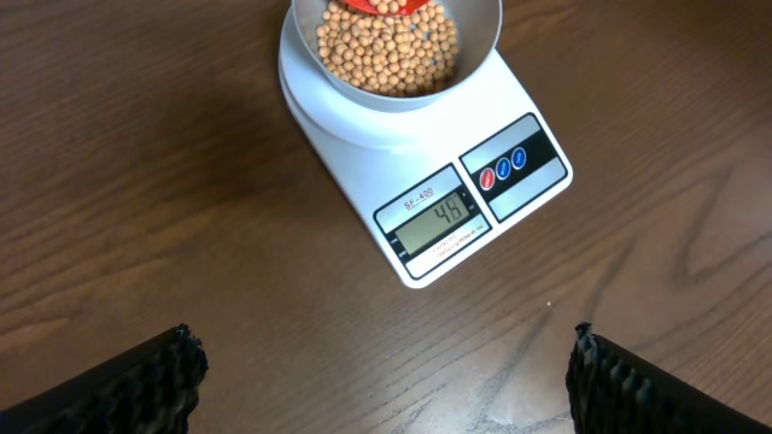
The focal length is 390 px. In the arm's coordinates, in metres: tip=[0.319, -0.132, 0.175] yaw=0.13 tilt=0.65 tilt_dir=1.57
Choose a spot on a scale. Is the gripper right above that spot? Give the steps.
Scale: at (361, 144)
Where the gripper would land: (361, 314)
Error right in the image ≈ -0.004 m
Error up in the image ≈ 0.110 m
Image right, in the arm's axes = (cos(yaw), sin(yaw)) = (cos(0.13), sin(0.13)) = (0.992, 0.130)
Image up, in the arm's axes = (-sin(yaw), cos(yaw)) = (-0.130, 0.992)
Move = error right × image right + error up × image up = -0.004 × (0.992, 0.130) + 0.110 × (-0.130, 0.992) = (-0.018, 0.109) m
Goal = tip + move = (0.319, -0.132) + (-0.018, 0.109) = (0.301, -0.023) m
Distance to move = √((-0.018)² + 0.109²) = 0.110 m
Lined up (within 0.02 m)? 0.110 ≥ 0.02, so no
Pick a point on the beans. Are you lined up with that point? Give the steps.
Beans: at (386, 54)
Where the gripper would land: (361, 314)
Error right in the image ≈ 0.011 m
Error up in the image ≈ 0.163 m
Image right, in the arm's axes = (cos(yaw), sin(yaw)) = (cos(0.13), sin(0.13)) = (0.992, 0.130)
Image up, in the arm's axes = (-sin(yaw), cos(yaw)) = (-0.130, 0.992)
Move = error right × image right + error up × image up = 0.011 × (0.992, 0.130) + 0.163 × (-0.130, 0.992) = (-0.010, 0.163) m
Goal = tip + move = (0.319, -0.132) + (-0.010, 0.163) = (0.309, 0.031) m
Distance to move = √((-0.010)² + 0.163²) = 0.163 m
Lined up (within 0.02 m)? 0.163 ≥ 0.02, so no
